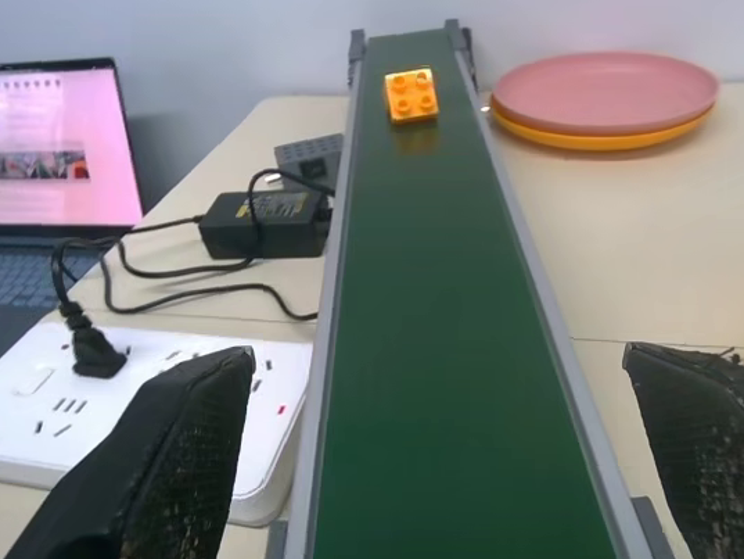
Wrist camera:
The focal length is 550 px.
Please tell me the depth of the power strip at (38, 407) as seen from the camera. Use cm.
27.7cm
Does the block at (410, 92) have a width larger than 1.5cm? (yes/no)
yes
Please estimate how far the block at (410, 92) lies from the power strip at (38, 407). Use cm.
30.3cm
